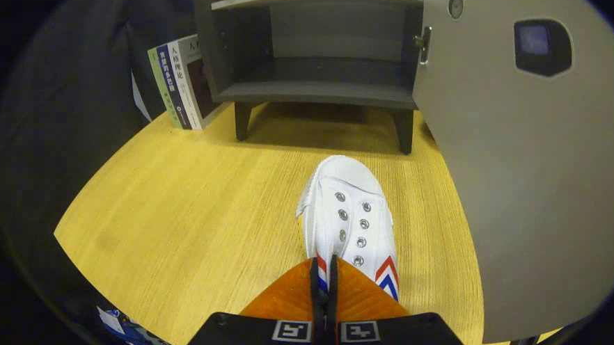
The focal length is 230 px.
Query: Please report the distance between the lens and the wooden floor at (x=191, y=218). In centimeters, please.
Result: About 30.7 centimeters
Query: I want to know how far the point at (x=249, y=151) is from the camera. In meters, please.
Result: About 0.406 meters
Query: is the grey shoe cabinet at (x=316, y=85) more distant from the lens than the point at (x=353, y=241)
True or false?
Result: True
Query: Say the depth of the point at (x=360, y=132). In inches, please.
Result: About 16.8 inches
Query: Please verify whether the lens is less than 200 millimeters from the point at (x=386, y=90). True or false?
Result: False
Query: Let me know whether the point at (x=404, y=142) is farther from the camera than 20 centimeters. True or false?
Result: True
